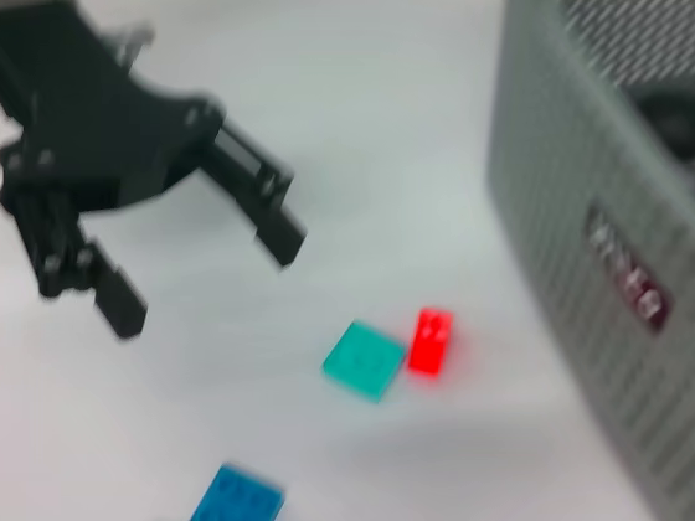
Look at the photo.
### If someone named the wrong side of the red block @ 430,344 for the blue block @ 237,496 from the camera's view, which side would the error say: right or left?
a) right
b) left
a

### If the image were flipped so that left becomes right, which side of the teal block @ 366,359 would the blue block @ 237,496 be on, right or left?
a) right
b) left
a

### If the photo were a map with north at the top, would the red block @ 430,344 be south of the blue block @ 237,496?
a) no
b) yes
a

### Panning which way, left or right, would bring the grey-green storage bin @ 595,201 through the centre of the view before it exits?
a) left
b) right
b

